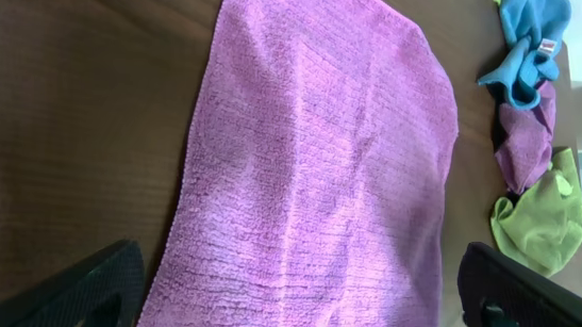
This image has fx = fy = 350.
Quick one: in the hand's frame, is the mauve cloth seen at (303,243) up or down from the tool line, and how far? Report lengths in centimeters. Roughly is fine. Move the gripper 10 cm down.
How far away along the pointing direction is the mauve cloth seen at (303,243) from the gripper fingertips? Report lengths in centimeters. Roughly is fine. Estimated 12 cm.
